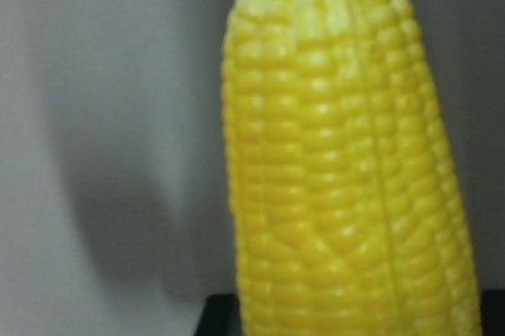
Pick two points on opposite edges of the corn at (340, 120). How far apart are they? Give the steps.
Physical size ≈ 4.0 cm
Endpoints: (225, 132), (438, 111)
Apparent size = √((438 - 225)² + (132 - 111)²) = 214 px
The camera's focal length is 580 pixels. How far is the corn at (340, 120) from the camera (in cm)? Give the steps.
Distance from the camera = focal length × physical size / apparent size = 580 × 4.0 / 214 = 10.8 cm
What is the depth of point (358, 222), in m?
0.100
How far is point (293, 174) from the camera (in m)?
0.101
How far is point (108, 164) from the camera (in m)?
0.144
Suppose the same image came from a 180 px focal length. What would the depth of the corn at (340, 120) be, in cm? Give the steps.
Distance from the camera = focal length × physical size / apparent size = 180 × 4.0 / 214 = 3.4 cm
